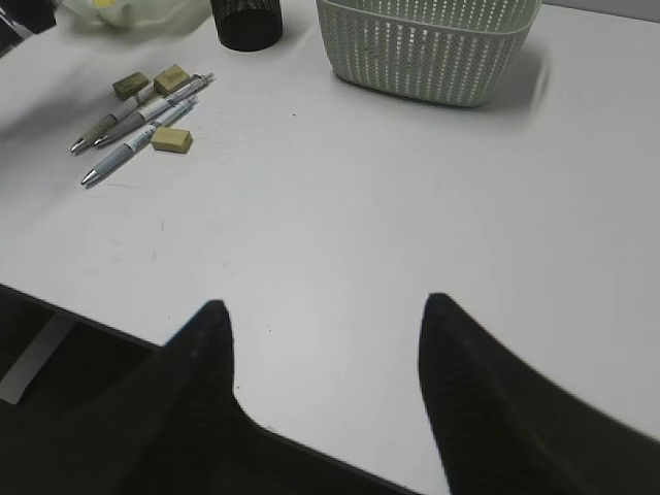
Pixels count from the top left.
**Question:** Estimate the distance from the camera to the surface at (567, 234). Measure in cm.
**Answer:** 41.4 centimeters

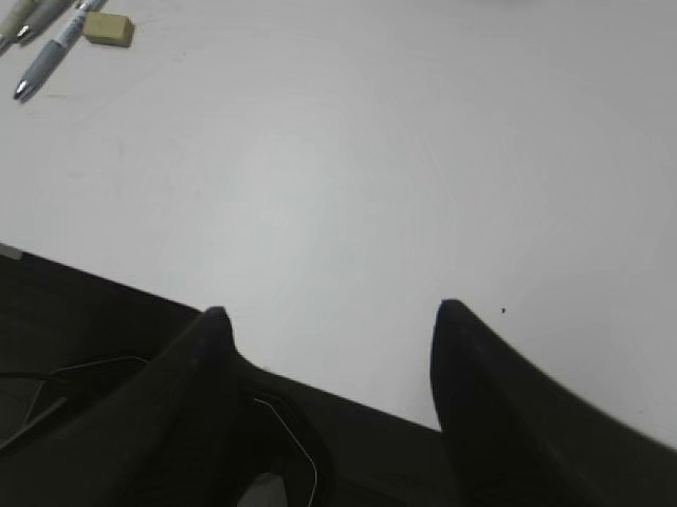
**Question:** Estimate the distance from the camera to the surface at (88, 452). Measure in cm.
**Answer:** 6.6 centimeters

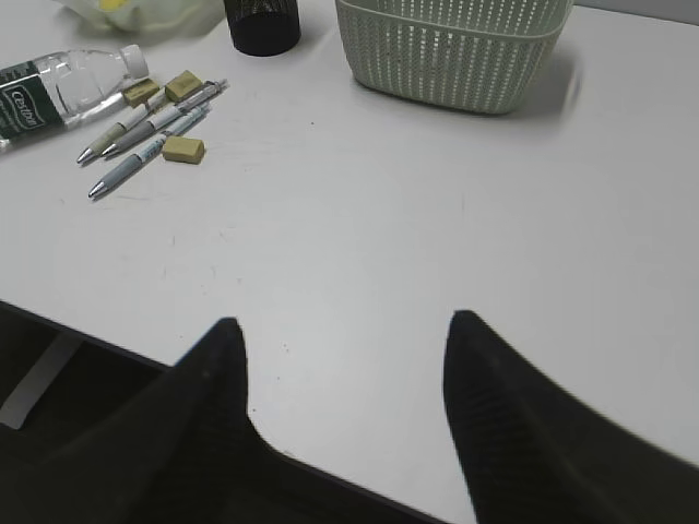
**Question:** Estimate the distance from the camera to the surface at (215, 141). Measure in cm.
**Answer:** 50.8 centimeters

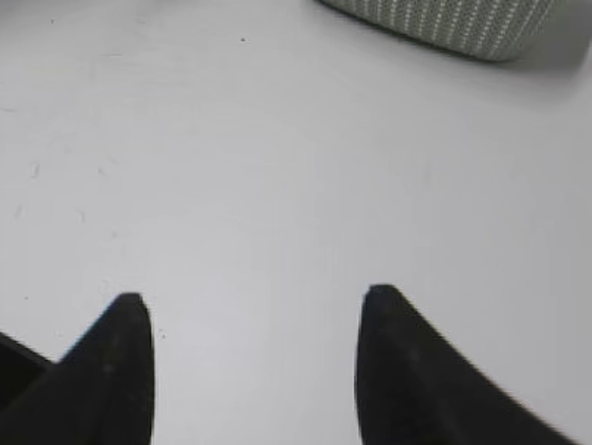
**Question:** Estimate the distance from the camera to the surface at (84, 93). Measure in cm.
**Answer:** 47.4 centimeters

